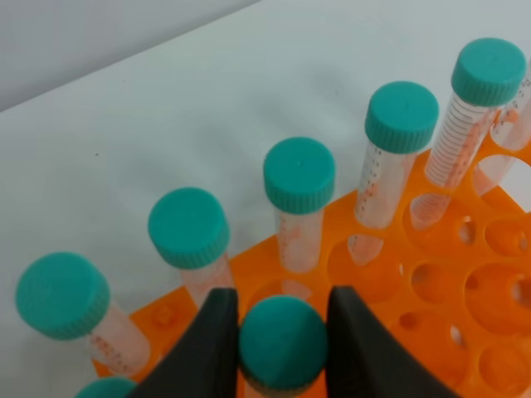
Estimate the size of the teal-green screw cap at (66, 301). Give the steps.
Real span ≈ 2.3 cm
Edges: (30, 265), (93, 327)
Span in pixels = sqrt((93 - 30)^2 + (327 - 265)^2) = 88 px
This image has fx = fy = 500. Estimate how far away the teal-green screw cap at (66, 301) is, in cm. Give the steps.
Depth = focal length * real span / span in pixels = 500 * 2.3 / 88 = 13.1 cm
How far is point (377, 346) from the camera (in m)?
0.093
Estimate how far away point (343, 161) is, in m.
0.296
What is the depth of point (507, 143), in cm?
21.8
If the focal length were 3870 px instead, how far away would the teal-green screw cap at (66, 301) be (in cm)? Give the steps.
Depth = focal length * real span / span in pixels = 3870 * 2.3 / 88 = 101.1 cm
